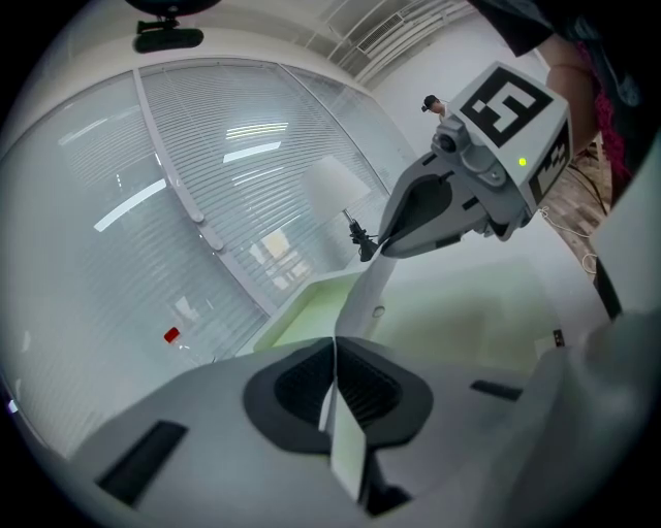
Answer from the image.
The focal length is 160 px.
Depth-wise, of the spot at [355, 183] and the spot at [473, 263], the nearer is the spot at [473, 263].
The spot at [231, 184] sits 41.8 cm from the camera.
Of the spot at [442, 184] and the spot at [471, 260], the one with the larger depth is the spot at [471, 260].
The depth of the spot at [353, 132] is 93.5 cm.
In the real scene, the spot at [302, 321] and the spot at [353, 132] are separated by 126.5 cm, point to point.
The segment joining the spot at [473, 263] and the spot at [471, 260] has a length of 1.0 cm.
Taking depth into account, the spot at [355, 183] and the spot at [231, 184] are 39.0 cm apart.
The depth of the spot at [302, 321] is 37.8 cm.
